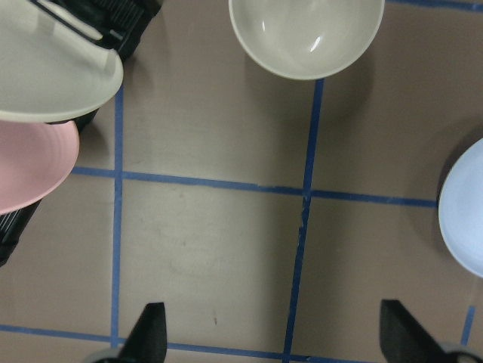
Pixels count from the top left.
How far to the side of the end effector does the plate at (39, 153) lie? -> Left by 9.5 in.
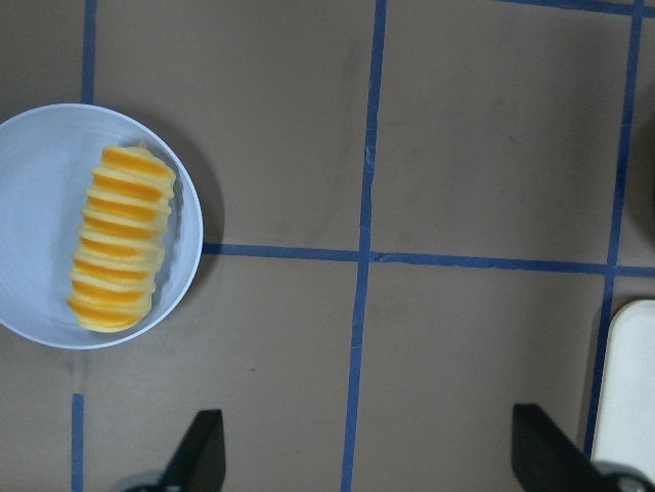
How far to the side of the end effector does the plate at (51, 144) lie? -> Left by 9.7 in.
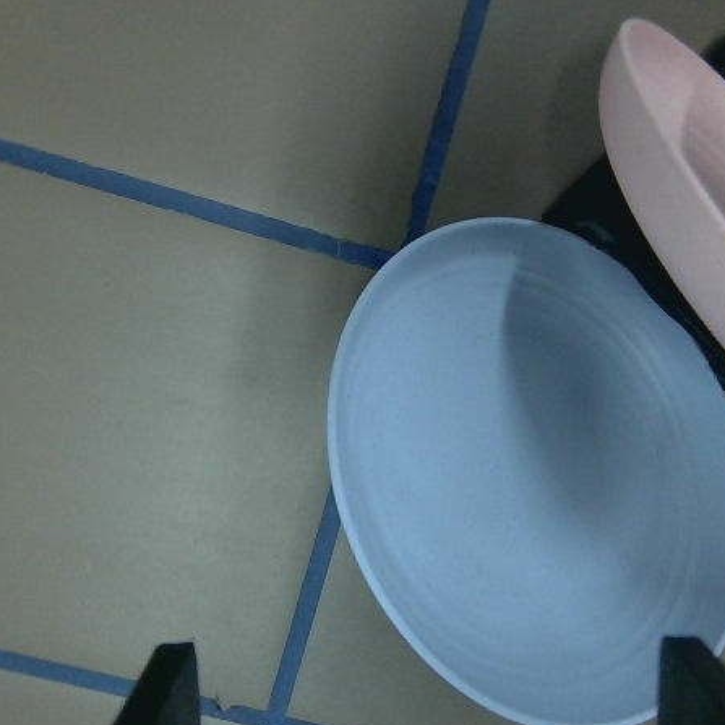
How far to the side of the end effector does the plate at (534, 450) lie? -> Right by 2.5 in.
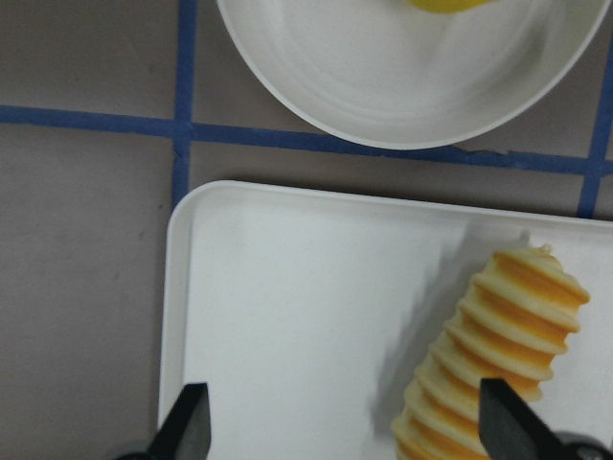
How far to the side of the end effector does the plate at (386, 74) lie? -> Right by 1.2 in.
